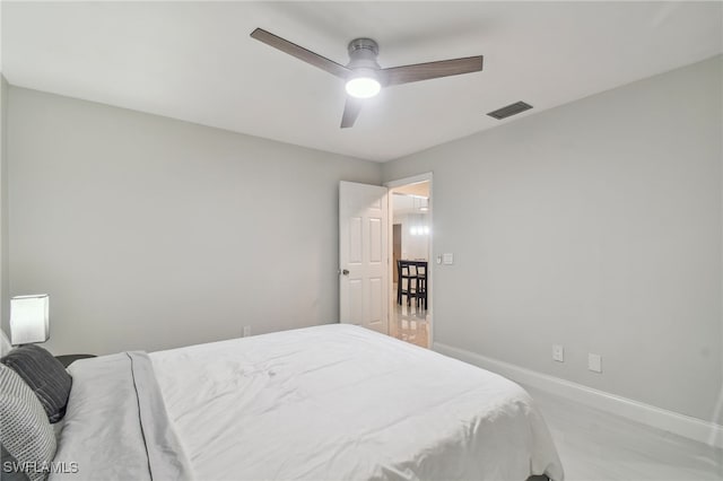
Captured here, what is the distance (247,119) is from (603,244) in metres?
3.20

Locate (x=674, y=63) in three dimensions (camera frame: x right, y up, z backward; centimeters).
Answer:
(206, 116, -218)

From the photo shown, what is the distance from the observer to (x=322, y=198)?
407 cm

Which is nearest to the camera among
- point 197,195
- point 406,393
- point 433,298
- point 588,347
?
point 406,393

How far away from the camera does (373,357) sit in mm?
1881

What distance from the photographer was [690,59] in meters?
2.13

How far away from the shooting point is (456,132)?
348 cm

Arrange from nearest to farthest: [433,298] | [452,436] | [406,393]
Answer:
[452,436] < [406,393] < [433,298]

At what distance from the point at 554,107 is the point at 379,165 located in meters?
2.33

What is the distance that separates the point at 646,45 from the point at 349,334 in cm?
260

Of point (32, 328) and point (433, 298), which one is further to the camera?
point (433, 298)

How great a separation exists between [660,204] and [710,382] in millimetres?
1174

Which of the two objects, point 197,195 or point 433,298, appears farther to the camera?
point 433,298

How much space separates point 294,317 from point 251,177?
5.32ft

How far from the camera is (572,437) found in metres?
2.16

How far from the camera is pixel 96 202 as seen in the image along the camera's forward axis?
8.93 ft

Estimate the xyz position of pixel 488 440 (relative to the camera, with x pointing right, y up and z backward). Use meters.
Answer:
(0.47, -0.74, -1.22)

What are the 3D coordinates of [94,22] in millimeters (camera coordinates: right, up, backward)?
(-1431, 1171, -1771)

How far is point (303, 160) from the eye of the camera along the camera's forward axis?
154 inches

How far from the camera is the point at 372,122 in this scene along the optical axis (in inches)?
125

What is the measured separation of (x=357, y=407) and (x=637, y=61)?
8.87 feet

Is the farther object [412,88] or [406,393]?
[412,88]

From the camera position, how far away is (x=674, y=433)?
220cm
